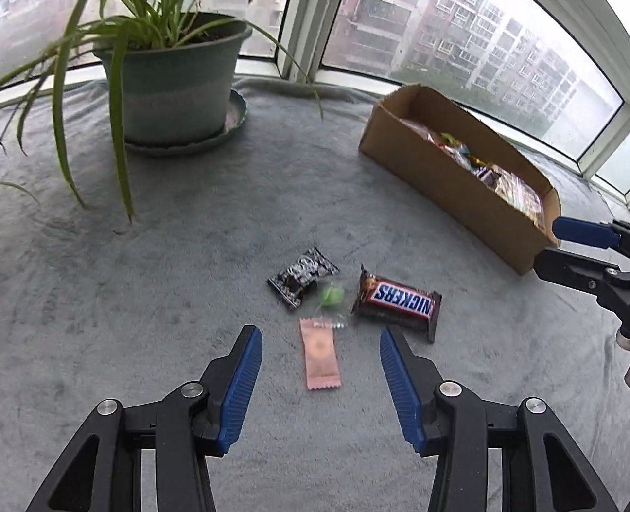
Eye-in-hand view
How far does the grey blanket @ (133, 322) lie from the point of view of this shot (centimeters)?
17.0 centimeters
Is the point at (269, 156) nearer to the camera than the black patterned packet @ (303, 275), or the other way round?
the black patterned packet @ (303, 275)
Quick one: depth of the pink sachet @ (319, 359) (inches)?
7.4 inches
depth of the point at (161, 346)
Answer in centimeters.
16.7 centimeters
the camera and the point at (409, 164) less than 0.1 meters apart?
no
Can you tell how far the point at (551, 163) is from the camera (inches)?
21.9 inches
